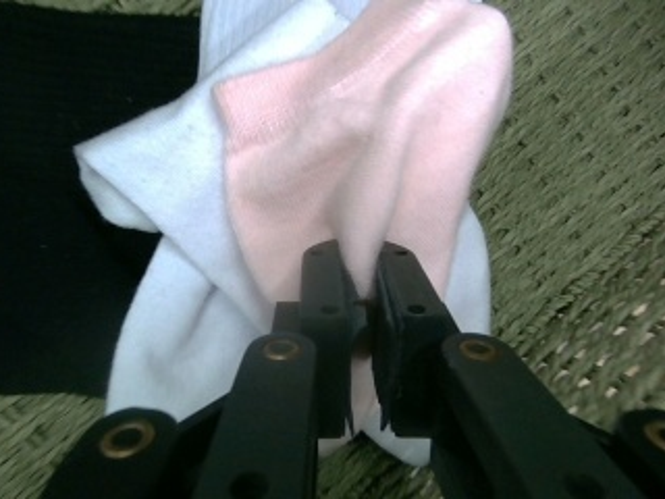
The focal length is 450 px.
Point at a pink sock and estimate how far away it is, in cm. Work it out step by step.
Location: (362, 123)
Edges: (227, 152), (486, 145)
Size in pixels = √((486 − 227)² + (152 − 145)²) = 259 px
Actual size ≈ 6.1 cm
Distance = focal length × actual size / size in pixels = 450 × 6.1 / 259 = 10.6 cm
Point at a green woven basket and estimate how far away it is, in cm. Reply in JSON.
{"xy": [614, 192], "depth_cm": 18.7}
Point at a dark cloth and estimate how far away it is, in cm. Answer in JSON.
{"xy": [7, 273], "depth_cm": 12.6}
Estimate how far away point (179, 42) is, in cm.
14.7
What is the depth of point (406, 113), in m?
0.098
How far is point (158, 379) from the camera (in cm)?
12.1
